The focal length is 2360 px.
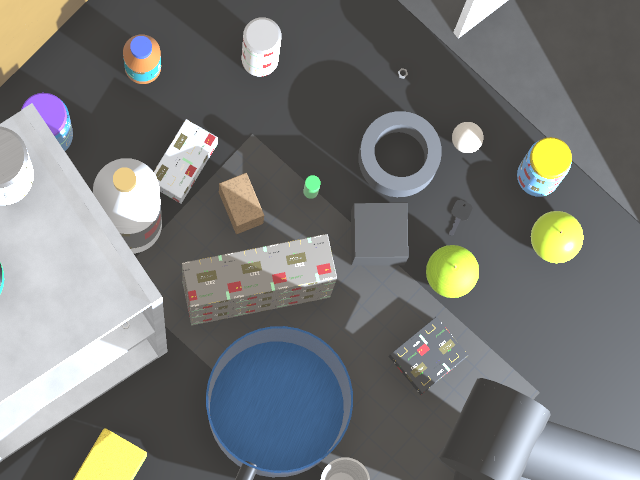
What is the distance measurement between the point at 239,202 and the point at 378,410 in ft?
1.154

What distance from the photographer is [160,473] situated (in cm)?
328.9

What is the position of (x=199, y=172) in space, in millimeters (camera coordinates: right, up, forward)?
(-171, 96, 3358)

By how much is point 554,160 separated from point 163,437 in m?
0.667

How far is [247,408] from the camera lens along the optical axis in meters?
3.306

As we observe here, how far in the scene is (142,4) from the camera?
3407mm

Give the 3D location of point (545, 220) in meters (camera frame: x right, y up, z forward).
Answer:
(0.317, 0.027, 3.322)

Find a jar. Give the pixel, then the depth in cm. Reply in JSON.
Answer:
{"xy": [544, 166], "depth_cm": 326.0}

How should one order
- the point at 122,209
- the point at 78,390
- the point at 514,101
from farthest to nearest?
1. the point at 514,101
2. the point at 78,390
3. the point at 122,209

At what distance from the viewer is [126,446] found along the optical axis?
3270 millimetres

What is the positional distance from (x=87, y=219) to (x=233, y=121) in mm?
590

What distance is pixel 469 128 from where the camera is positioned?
3.355 m

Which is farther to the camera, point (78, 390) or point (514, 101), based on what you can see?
point (514, 101)

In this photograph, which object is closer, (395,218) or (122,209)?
(122,209)

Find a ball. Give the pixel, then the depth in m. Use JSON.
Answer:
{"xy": [467, 137], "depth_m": 3.351}

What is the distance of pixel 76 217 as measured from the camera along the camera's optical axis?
283.2 cm

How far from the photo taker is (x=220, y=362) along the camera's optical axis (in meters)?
3.233

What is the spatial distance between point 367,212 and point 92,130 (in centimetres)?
41.5

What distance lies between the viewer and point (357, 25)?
3.418 meters
